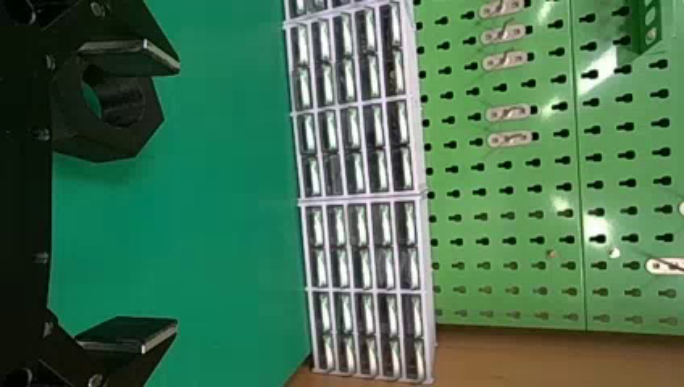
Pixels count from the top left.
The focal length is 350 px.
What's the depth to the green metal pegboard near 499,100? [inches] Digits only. 26.4
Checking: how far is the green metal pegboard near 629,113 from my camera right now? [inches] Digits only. 23.8
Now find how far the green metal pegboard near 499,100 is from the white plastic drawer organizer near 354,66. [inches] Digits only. 11.6
